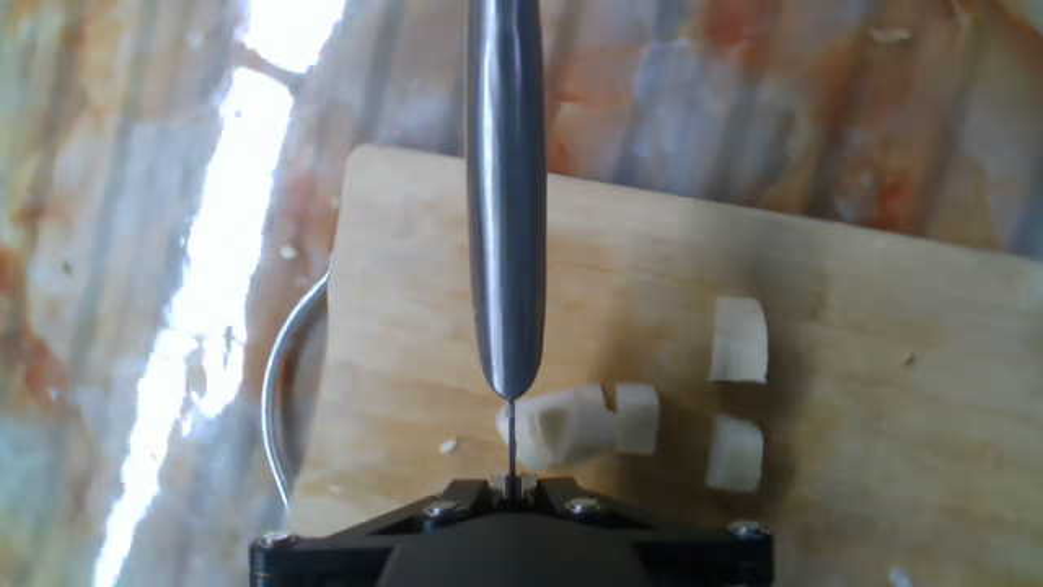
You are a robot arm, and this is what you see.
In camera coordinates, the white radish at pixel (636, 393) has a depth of 29 cm.
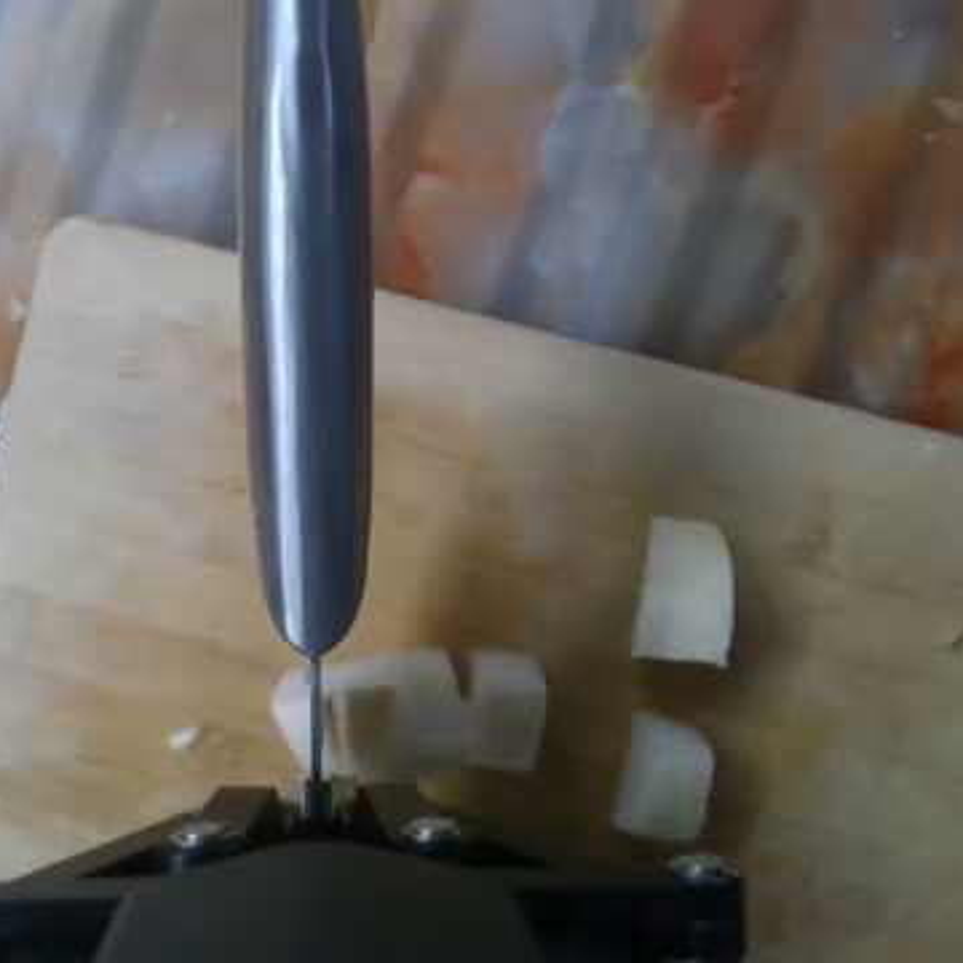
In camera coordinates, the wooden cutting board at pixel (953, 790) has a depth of 29 cm.
